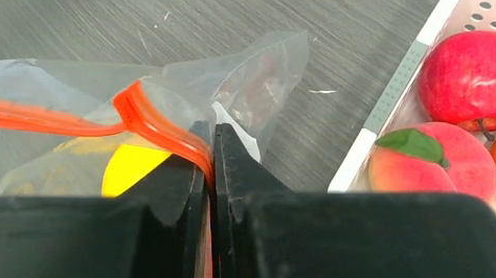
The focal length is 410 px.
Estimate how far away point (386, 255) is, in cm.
3.1
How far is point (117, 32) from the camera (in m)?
0.455
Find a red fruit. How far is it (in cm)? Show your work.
Position in the image: (479, 82)
Edge pixels: (479, 31), (479, 130)
Size in pixels = 130 - 31 = 99 px
True size ≈ 7.3 cm
Distance from the camera = focal length × true size / size in pixels = 410 × 7.3 / 99 = 30.2 cm
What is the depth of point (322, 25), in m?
0.410
